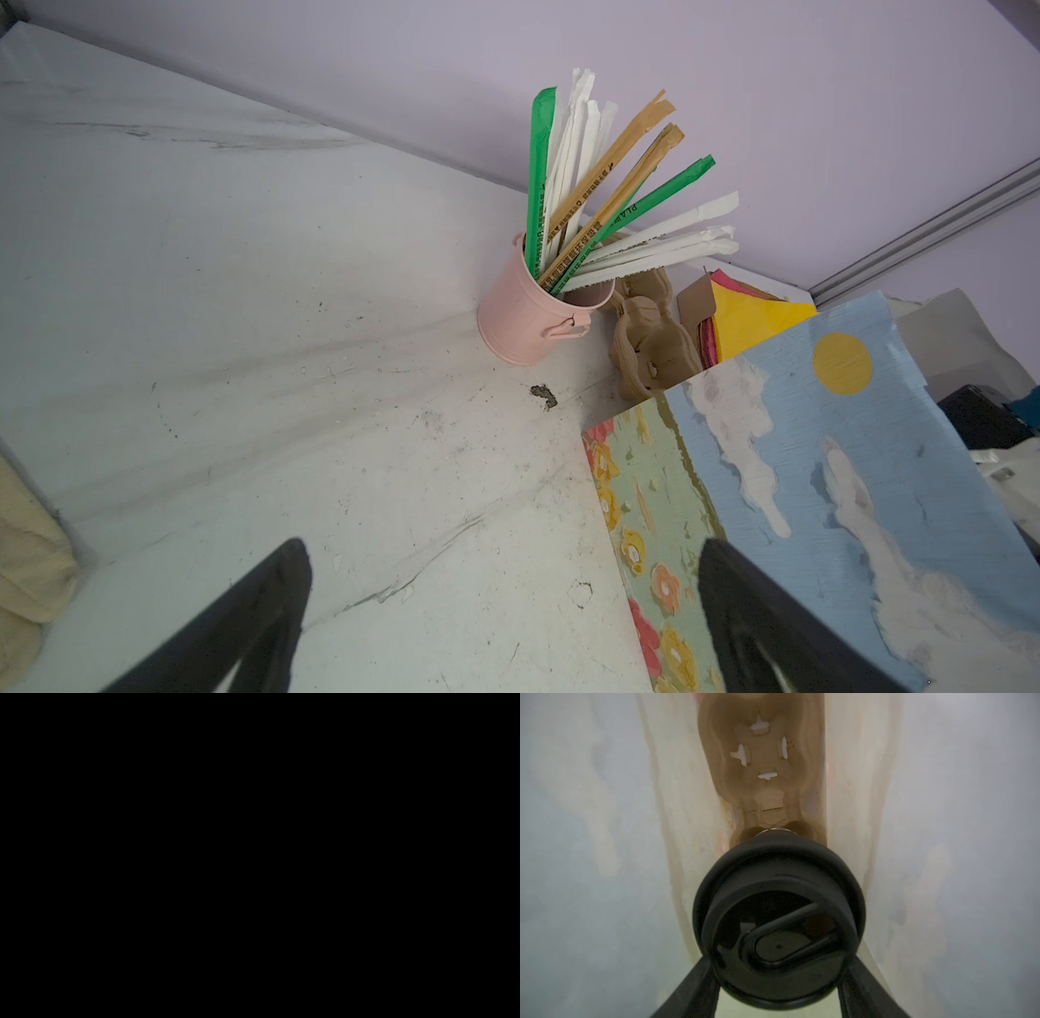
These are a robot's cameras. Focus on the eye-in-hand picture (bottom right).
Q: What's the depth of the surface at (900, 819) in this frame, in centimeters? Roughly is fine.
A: 18
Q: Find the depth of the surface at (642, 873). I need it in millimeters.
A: 205
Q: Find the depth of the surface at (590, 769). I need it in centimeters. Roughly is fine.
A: 18
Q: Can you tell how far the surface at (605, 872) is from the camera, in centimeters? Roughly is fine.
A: 20
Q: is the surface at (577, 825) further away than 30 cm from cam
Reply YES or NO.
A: NO.
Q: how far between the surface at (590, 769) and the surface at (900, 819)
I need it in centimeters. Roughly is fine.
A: 31
